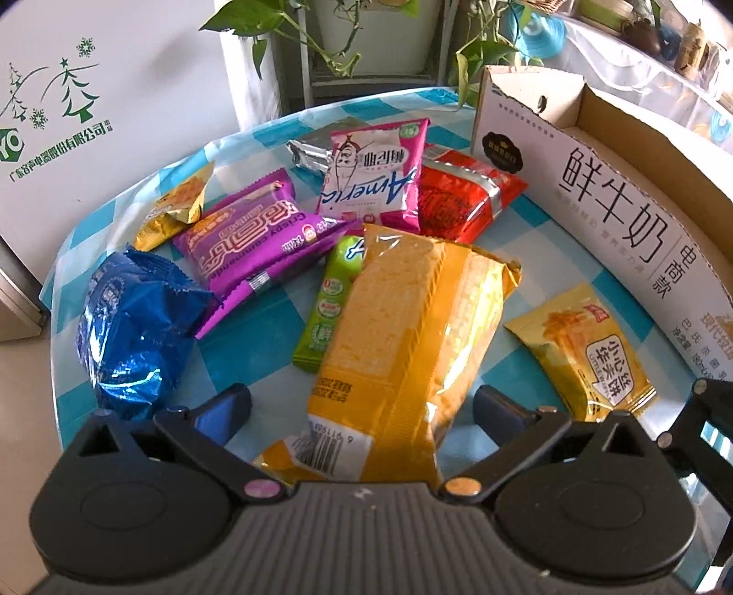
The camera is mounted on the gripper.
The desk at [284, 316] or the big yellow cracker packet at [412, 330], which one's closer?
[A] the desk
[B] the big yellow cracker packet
[B] the big yellow cracker packet
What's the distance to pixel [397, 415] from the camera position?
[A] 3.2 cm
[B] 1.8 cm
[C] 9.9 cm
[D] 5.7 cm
[C] 9.9 cm
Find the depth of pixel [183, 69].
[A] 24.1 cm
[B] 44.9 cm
[A] 24.1 cm
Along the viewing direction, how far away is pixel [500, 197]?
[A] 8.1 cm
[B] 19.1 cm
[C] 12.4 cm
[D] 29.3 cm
[B] 19.1 cm
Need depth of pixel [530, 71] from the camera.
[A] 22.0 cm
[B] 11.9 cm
[A] 22.0 cm
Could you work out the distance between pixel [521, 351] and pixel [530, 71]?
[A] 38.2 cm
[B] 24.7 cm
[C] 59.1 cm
[B] 24.7 cm
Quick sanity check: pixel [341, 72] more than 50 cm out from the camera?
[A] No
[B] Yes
[A] No
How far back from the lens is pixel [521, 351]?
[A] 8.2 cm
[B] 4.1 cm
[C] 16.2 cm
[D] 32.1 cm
[C] 16.2 cm
